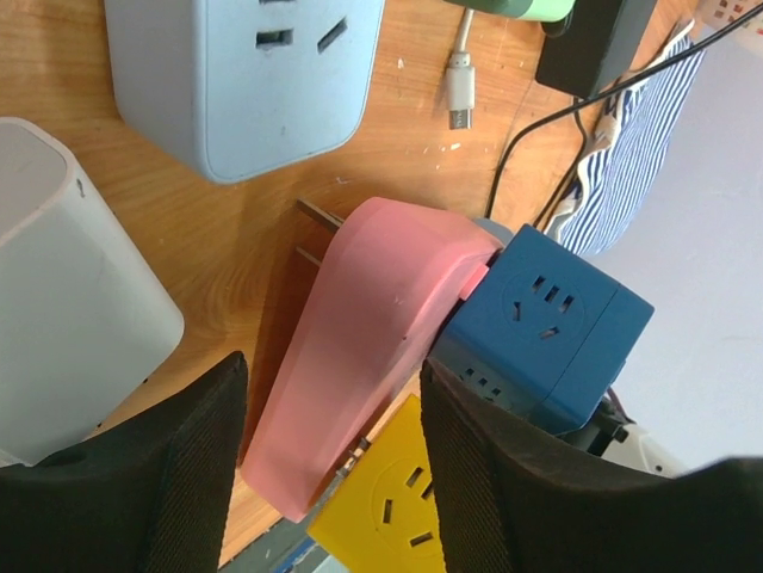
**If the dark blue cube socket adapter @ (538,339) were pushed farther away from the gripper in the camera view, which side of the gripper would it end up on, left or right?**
Right

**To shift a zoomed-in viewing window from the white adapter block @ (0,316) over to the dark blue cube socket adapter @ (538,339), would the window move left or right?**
Right

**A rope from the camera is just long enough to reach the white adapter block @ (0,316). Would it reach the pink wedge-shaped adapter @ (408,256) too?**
No

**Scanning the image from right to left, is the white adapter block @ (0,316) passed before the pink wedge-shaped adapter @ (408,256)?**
No

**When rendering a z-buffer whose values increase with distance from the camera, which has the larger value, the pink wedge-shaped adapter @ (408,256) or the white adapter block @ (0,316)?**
The pink wedge-shaped adapter

